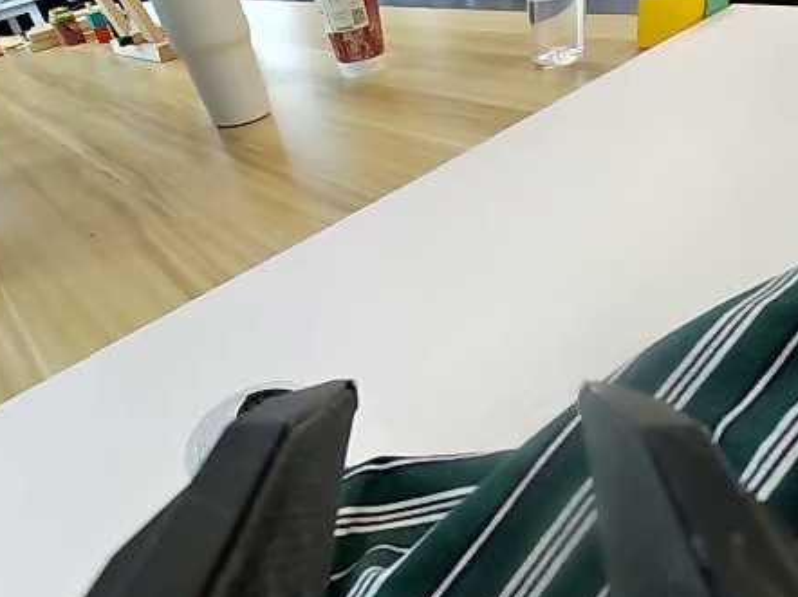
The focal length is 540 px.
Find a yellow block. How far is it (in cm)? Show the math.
Location: (667, 9)
Edges: (638, 18), (701, 18)
Span in the image = 701 - 638 = 63 px
Real span ~ 5.7 cm
Distance from the camera = focal length * real span / span in the image = 540 * 5.7 / 63 = 48.9 cm
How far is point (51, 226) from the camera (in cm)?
44.8
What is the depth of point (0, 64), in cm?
103.9
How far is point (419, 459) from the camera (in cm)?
20.1
